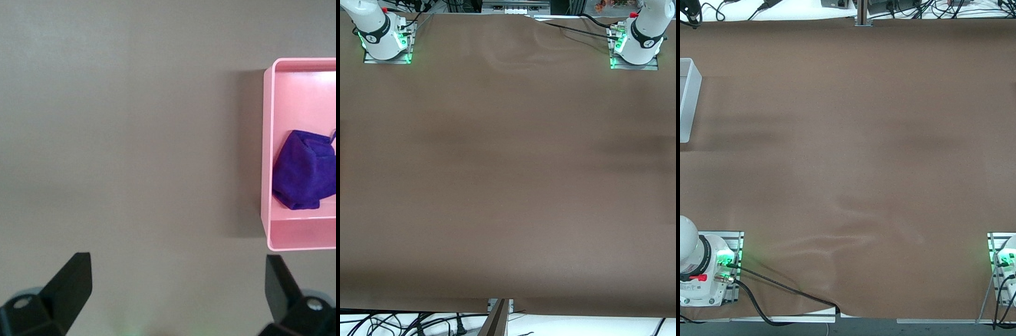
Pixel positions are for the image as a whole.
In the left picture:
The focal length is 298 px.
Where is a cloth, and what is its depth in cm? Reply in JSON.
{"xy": [310, 170], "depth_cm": 53.7}
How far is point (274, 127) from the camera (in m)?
0.57
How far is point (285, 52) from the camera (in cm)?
54.2
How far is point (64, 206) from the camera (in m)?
0.60
